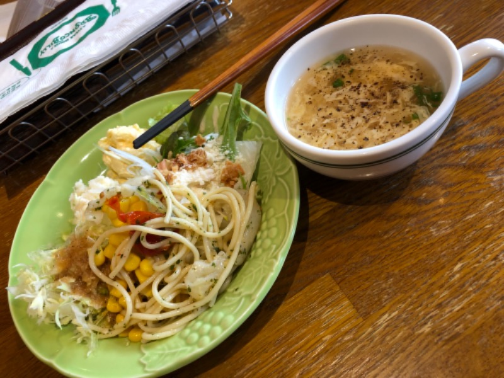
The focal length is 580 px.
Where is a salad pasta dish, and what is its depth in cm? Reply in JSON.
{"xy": [151, 234], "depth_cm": 36.9}
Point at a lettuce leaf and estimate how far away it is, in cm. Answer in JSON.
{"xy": [234, 124], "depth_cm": 40.2}
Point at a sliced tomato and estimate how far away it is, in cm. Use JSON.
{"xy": [131, 214], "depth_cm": 36.8}
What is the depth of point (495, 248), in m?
0.33
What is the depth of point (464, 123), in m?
0.37
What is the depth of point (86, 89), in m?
0.46
